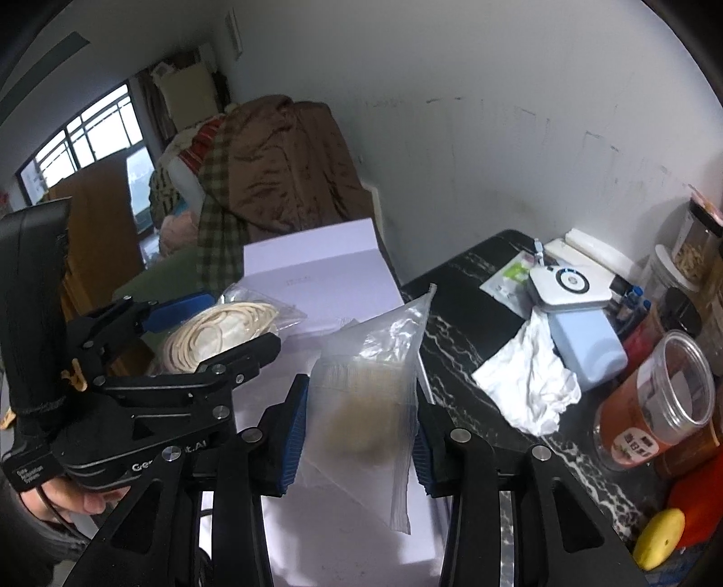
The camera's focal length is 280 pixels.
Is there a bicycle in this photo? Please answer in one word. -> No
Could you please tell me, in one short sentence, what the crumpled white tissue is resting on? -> The crumpled tissue is resting on a black marble-patterned surface.
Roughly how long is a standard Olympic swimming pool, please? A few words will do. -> About 50 metres
depth from camera for the surface at (x=248, y=126)
No need to be exact. -> 0.52 m
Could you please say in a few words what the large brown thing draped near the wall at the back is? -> A piece of brown quilted fabric
